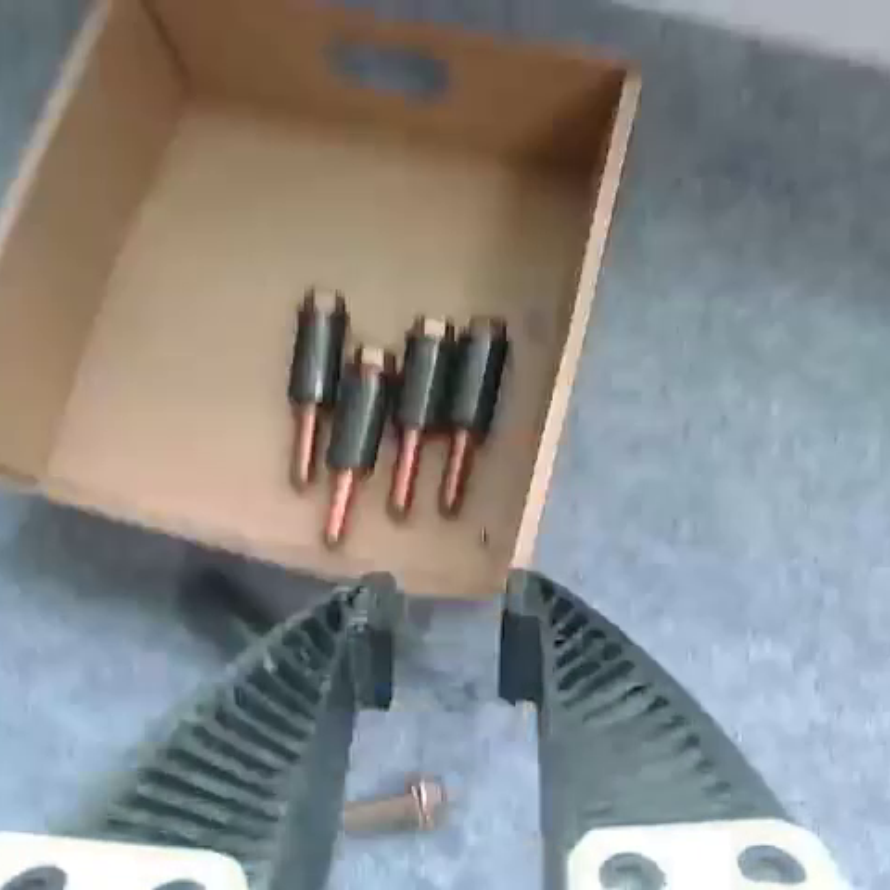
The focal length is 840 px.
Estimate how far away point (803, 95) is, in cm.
36.0
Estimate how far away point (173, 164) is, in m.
0.35
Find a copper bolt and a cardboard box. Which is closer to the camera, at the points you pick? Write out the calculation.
Copper bolt: at (412, 811), depth ≈ 28.7 cm
Cardboard box: at (230, 156), depth ≈ 35.0 cm
Comparison: 28.7 < 35.0
Answer: copper bolt
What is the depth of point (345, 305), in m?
0.34
